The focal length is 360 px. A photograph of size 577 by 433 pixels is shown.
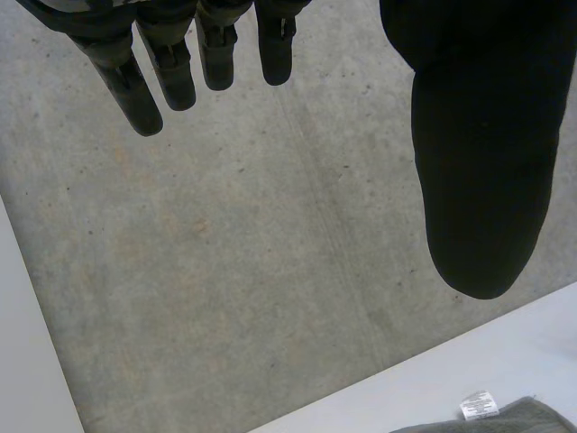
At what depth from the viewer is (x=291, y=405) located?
0.702m

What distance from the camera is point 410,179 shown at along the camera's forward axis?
766 millimetres

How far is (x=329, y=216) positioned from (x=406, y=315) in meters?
0.267

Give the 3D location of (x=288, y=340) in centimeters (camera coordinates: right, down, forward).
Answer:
(-0.3, 24.3, 70.9)

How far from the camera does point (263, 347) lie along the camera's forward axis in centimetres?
70.1

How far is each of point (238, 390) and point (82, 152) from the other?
0.549 m

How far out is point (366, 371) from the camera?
0.728 metres

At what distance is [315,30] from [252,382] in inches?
29.13

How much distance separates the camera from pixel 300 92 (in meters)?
0.741

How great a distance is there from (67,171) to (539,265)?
1.022 meters

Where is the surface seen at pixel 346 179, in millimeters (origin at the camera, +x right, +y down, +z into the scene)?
(120, -85, 744)

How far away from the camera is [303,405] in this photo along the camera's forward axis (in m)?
0.704

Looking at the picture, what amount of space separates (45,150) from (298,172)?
0.487 meters

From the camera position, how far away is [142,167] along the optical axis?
0.687m

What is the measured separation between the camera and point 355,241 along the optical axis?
29.13 inches

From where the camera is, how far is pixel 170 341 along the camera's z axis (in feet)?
2.221

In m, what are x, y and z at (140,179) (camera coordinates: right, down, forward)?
(-0.290, -0.079, 0.685)

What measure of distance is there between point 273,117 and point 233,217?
0.223 meters
